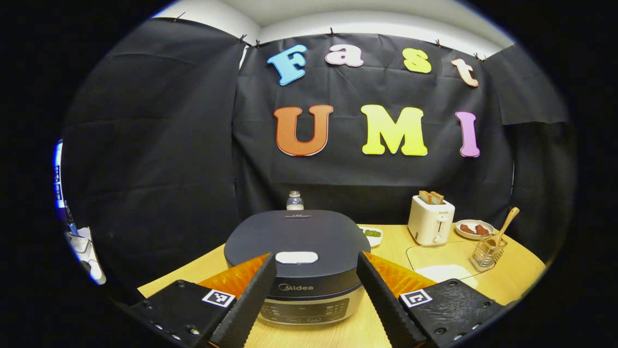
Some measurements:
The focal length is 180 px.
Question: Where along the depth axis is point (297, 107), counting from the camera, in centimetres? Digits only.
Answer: 90.5

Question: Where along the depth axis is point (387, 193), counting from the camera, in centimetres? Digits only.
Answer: 80.1

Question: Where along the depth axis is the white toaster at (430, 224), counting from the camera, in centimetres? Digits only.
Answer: 43.2

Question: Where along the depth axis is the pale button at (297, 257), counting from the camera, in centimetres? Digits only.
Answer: 17.6

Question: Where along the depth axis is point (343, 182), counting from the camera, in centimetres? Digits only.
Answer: 84.7

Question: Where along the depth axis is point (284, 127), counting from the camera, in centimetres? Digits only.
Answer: 91.5

